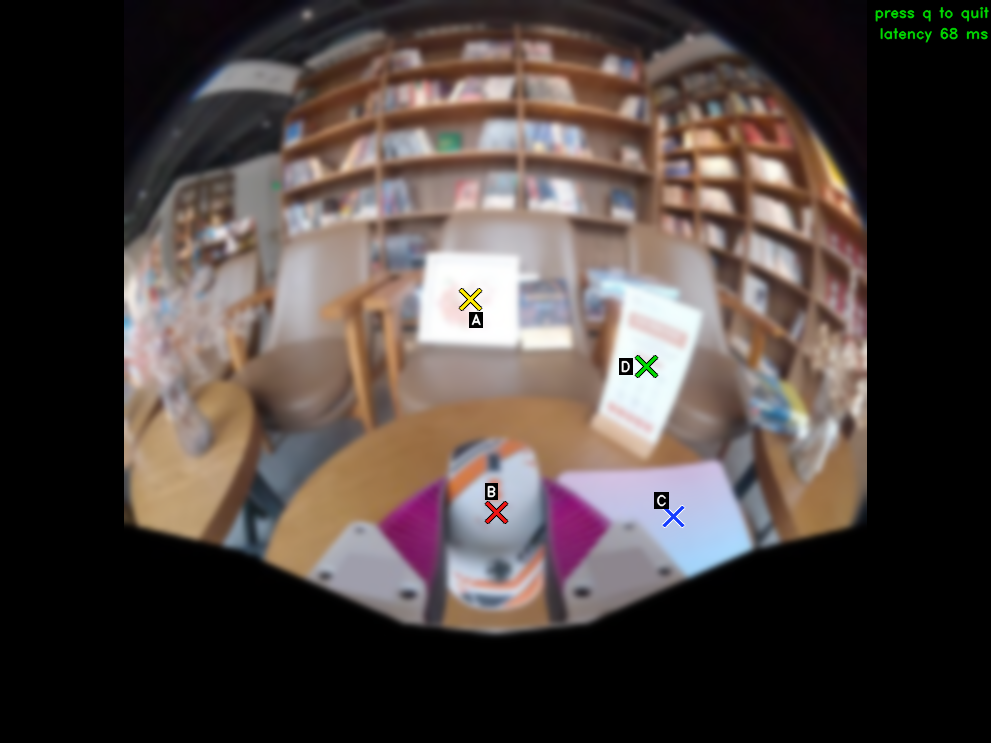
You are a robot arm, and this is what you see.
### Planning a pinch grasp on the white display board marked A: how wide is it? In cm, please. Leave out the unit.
28.5

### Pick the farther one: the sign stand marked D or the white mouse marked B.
sign stand

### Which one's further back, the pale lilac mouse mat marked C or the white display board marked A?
white display board

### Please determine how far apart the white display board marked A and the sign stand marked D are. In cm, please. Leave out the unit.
60.8

